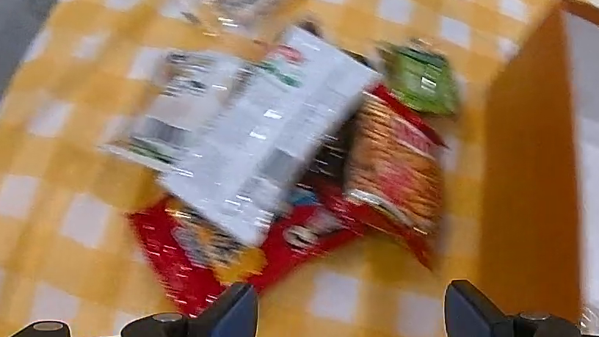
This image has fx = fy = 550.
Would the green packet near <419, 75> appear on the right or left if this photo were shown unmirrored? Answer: right
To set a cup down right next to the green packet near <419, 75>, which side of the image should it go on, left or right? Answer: right
